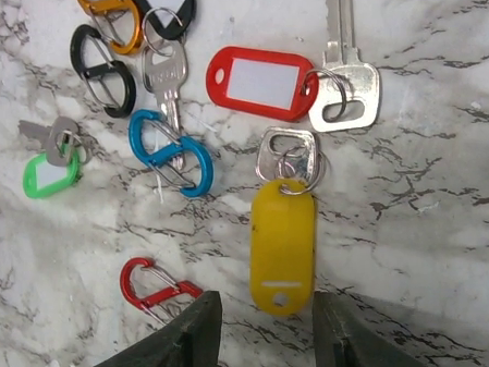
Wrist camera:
To pass between the blue S-shaped carabiner at (157,158) and the yellow tag at (282,220) without going around either, which side of the yellow tag at (282,220) should the fingers skim past, left or right?
A) right
B) left
-> B)
If the red carabiner at (176,288) were knocked directly away from the yellow tag at (282,220), would it slide toward the left or right edge of the picture?
A) left
B) right
-> A)
If this image were rotated 180 degrees, on which side of the red carabiner at (176,288) would the green tag at (43,179) be, right or left?
A) right
B) left
-> A)
Starting from the centre of the picture, which direction leads toward the blue S-shaped carabiner at (157,158), right or left?
A) right
B) left
-> B)
Plotting raw top-origin pixel (x, y) centers on a standard y-up chart, which point sits nearer the chart's bottom, the yellow tag at (282,220) or the blue S-shaped carabiner at (157,158)?
A) the yellow tag
B) the blue S-shaped carabiner
-> B)
